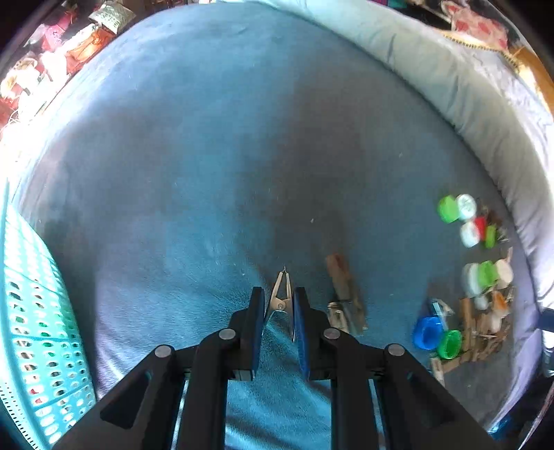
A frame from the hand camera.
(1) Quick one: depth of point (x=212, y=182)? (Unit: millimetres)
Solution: Around 143 mm.
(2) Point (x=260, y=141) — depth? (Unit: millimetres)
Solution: Around 156 mm.
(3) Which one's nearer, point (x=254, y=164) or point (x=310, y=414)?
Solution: Point (x=310, y=414).
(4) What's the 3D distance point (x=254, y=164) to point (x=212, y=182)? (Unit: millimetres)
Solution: Around 34 mm.
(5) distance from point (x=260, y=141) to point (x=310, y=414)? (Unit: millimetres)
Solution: Around 204 mm.
